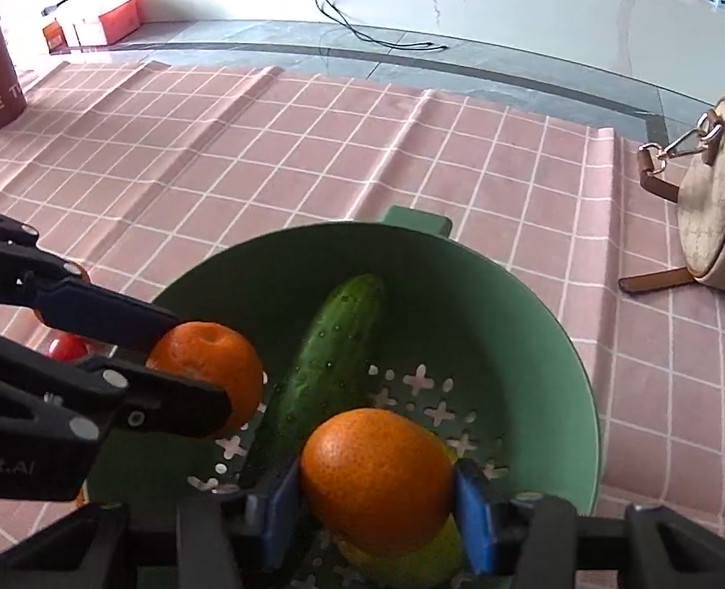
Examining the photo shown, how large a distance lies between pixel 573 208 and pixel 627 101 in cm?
116.1

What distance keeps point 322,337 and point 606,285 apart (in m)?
0.191

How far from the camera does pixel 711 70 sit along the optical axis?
123.3 cm

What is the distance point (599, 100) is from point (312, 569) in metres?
1.389

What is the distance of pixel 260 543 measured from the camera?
0.091 meters

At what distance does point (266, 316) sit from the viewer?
0.258 metres

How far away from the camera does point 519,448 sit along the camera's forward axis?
22.8 cm

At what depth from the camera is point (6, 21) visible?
1.909 m

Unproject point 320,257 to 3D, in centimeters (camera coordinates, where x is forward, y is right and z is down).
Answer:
(25.2, -2.0, -1.8)

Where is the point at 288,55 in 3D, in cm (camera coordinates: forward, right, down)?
(144.8, -21.6, -69.5)

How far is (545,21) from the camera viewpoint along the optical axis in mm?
1354

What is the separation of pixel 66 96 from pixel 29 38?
5.758ft

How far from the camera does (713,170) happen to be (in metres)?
0.286

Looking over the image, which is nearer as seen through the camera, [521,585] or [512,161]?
[521,585]

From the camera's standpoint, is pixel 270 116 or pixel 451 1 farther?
pixel 451 1

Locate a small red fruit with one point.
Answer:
(68, 348)

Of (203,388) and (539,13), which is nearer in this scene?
(203,388)

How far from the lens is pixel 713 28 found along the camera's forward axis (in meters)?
1.145
